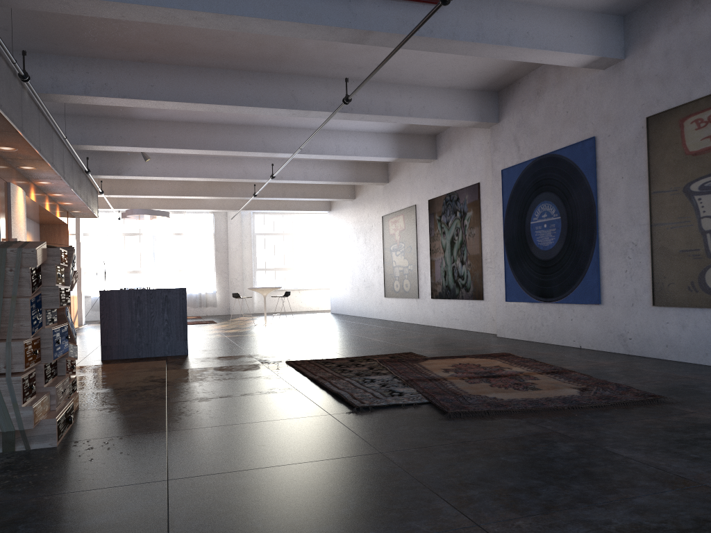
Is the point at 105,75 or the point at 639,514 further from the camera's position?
the point at 105,75

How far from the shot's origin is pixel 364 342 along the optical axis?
984 centimetres

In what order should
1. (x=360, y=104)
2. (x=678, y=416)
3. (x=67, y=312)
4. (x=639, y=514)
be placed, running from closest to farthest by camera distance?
1. (x=639, y=514)
2. (x=678, y=416)
3. (x=67, y=312)
4. (x=360, y=104)

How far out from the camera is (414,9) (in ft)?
20.7

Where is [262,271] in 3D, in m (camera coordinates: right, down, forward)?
(-4.47, -0.34, 23.10)

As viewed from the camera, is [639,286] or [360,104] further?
[360,104]

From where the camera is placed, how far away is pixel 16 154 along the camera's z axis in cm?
778

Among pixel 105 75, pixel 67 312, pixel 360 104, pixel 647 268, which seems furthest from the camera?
pixel 360 104

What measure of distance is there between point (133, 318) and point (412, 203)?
284 inches

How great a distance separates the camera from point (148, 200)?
19.0 meters

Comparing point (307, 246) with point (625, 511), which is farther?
point (307, 246)

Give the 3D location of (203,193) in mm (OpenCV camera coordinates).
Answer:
(-4852, -2364, 16762)

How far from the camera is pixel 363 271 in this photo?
17.6 meters

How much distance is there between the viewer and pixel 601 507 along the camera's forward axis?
2.46 m

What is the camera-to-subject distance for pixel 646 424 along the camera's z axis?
3811 mm

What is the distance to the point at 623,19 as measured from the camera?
7.21 meters

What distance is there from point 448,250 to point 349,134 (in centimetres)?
302

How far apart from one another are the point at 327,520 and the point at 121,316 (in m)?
7.02

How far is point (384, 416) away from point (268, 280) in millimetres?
19384

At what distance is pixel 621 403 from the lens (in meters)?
4.46

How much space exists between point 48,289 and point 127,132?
24.6ft

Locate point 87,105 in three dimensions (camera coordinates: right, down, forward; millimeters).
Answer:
(-4777, -2823, 9965)

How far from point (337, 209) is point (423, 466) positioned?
1736cm
